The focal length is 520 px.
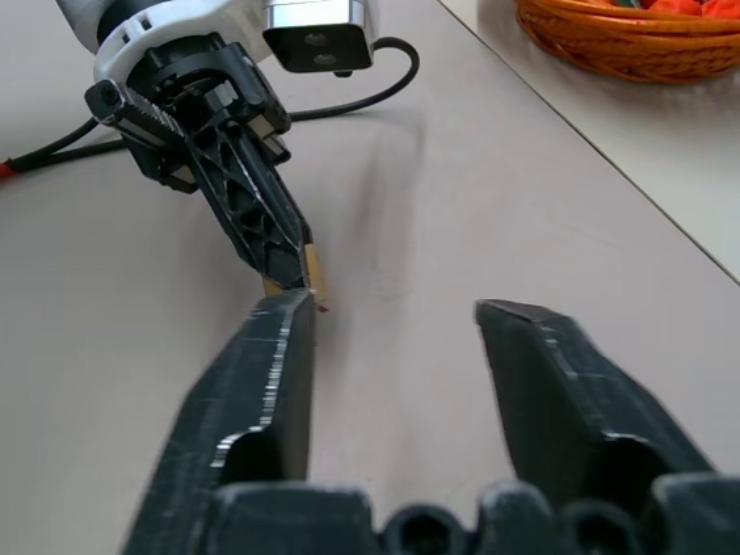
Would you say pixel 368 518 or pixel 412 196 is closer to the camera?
pixel 368 518

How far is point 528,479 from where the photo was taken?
0.079 m

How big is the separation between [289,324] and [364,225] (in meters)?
0.218

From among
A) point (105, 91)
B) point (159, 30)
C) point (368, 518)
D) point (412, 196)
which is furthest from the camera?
point (412, 196)

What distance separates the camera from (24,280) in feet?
0.841

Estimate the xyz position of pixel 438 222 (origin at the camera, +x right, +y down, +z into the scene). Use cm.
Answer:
(4.0, -3.1, 29.7)

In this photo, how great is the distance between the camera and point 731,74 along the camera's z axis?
0.403 meters

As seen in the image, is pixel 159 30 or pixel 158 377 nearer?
pixel 159 30

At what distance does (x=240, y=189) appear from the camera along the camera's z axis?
196 mm

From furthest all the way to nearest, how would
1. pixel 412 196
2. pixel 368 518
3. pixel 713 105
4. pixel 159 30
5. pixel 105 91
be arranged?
pixel 713 105
pixel 412 196
pixel 159 30
pixel 105 91
pixel 368 518

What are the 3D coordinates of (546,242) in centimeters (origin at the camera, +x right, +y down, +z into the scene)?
(10.0, -2.0, 29.3)

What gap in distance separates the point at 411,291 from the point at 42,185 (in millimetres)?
223

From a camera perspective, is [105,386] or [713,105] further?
[713,105]

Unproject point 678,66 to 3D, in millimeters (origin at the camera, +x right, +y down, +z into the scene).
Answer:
(215, -147, 361)

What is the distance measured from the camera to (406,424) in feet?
0.730

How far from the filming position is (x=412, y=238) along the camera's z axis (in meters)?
0.289

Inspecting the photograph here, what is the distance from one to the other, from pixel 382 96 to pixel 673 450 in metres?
0.332

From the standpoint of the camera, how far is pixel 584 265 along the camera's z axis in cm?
28.4

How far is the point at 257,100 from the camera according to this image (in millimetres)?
193

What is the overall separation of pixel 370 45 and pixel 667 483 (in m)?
0.184

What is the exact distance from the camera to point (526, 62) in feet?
1.309

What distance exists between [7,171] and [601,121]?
38.2 centimetres

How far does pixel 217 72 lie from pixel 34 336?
0.495 feet
